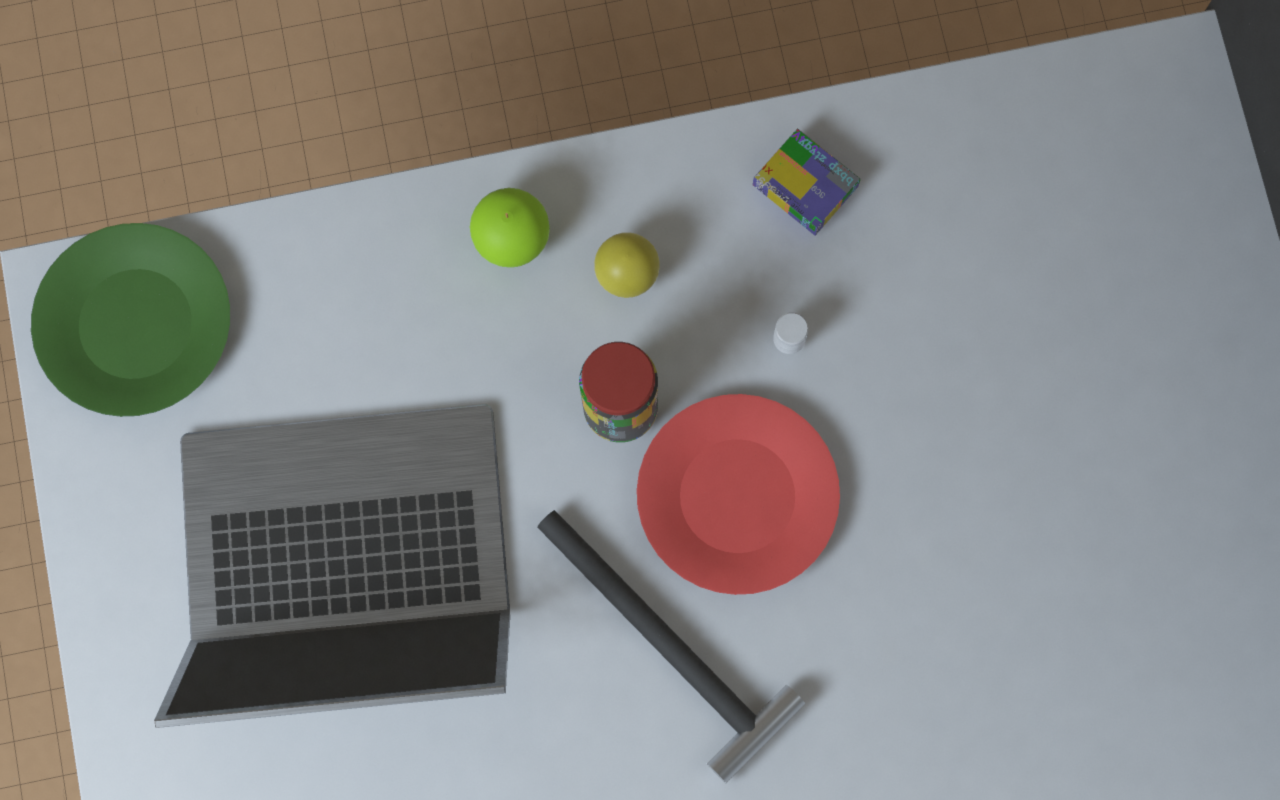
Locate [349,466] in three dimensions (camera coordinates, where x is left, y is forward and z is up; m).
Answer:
(0.293, 2.133, -0.067)

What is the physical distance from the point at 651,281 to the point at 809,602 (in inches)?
14.17

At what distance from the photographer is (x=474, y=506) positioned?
2123mm

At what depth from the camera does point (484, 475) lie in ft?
6.987

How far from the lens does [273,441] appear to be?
2.139 meters

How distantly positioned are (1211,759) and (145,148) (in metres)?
1.680

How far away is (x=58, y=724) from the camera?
2.782 meters

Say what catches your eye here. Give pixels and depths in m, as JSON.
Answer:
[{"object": "jar", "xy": [619, 391], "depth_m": 2.015}, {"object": "box", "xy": [806, 181], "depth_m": 2.176}]

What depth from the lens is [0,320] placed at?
9.508ft

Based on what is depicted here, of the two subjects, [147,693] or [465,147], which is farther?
[465,147]

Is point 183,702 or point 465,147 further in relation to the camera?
point 465,147

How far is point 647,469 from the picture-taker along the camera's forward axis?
6.969 feet

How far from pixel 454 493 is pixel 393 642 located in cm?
17.2

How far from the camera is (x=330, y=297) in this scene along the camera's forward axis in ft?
7.160

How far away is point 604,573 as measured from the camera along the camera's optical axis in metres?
2.094

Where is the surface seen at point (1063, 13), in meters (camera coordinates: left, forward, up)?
(-0.597, 2.979, 0.545)

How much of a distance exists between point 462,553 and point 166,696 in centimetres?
32.6
